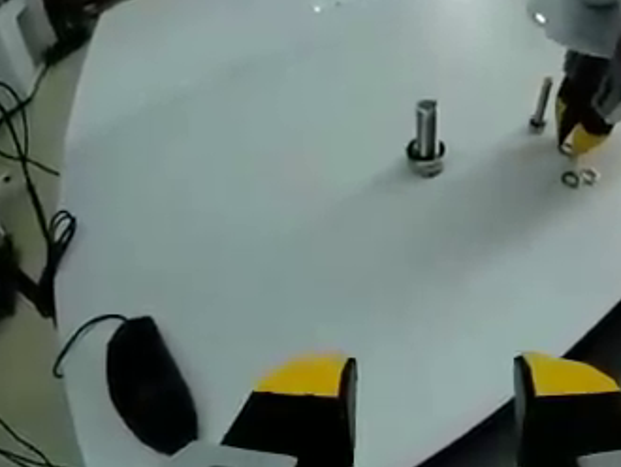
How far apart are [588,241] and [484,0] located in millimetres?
485

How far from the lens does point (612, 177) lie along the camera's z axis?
0.956 ft

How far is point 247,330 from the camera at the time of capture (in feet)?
0.972

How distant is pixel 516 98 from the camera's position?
0.378 meters

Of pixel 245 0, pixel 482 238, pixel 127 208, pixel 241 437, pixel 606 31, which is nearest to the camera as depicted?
pixel 241 437

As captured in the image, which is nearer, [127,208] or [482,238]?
[482,238]

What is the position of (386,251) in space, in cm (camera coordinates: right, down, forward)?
(5.9, 1.4, 30.8)

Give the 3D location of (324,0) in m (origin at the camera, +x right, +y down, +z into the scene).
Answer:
(0.004, -0.399, 0.613)

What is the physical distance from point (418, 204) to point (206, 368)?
0.717 feet

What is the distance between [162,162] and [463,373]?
0.371 metres

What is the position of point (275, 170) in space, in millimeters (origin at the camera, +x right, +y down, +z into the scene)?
(-35, -60, 384)

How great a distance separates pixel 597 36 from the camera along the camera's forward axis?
0.187m

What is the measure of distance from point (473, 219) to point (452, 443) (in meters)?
0.179

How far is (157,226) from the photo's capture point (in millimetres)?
376

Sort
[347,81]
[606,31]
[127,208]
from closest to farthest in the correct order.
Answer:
[606,31]
[127,208]
[347,81]

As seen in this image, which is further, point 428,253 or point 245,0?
point 245,0

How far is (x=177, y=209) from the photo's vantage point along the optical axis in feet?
1.257

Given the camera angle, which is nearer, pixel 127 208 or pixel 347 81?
pixel 127 208

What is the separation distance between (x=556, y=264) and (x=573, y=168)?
0.113 m

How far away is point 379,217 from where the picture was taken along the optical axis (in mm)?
327

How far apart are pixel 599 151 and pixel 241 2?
67.7 cm

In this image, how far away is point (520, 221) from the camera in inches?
11.55

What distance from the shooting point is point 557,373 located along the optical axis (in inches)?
3.05
